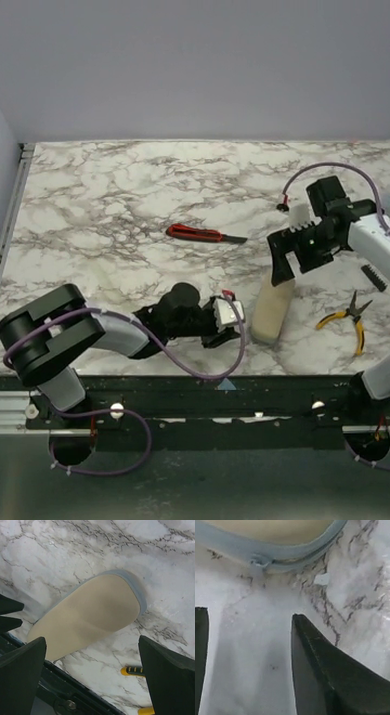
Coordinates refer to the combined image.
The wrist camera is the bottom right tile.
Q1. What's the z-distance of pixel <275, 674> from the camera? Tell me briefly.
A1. Somewhere near 6.9 inches.

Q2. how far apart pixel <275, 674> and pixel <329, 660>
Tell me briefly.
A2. 3.2 inches

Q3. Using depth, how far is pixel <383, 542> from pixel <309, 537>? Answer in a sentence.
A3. My estimate is 2.3 inches.

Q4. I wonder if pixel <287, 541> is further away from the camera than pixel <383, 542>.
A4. no

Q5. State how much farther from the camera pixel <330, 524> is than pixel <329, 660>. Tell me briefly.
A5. Roughly 2.0 inches.

